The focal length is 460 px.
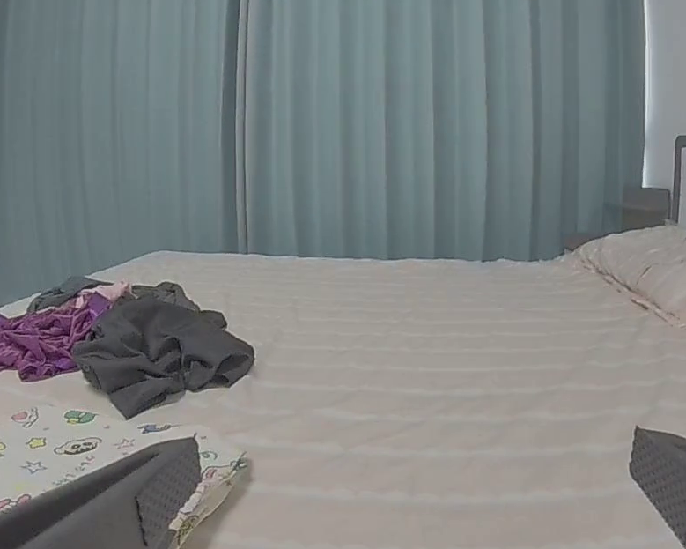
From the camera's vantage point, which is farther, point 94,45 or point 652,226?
point 94,45

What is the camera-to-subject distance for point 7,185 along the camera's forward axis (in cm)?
218.4

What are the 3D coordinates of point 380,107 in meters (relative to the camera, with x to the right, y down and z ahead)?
(0.145, -0.672, 1.759)

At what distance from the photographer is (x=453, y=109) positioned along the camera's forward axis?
171.6 centimetres

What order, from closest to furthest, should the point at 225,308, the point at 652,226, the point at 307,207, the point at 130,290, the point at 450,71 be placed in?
the point at 130,290 < the point at 225,308 < the point at 652,226 < the point at 450,71 < the point at 307,207

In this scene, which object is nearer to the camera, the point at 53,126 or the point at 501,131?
the point at 501,131

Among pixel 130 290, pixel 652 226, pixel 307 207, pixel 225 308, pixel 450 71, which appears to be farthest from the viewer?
pixel 307 207

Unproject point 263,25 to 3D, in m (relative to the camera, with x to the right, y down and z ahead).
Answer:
(-0.358, -1.036, 1.754)

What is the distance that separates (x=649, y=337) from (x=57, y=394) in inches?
40.07

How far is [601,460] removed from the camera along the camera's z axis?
45.0 centimetres

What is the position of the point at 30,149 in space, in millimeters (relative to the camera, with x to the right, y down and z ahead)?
(-1653, -602, 2108)

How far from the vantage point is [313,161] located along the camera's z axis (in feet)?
6.09

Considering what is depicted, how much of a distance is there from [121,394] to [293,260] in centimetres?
102.2

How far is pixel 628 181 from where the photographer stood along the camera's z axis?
1.69m

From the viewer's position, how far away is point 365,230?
1.89 m

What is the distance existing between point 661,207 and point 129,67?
7.752 ft

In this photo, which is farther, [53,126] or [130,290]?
[53,126]

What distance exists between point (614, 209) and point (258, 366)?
1.68m

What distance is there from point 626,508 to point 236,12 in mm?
2094

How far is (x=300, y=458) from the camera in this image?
51.1 cm

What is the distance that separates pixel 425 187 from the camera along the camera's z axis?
1.81 metres

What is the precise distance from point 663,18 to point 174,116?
2.10 m

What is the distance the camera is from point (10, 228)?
7.343 feet
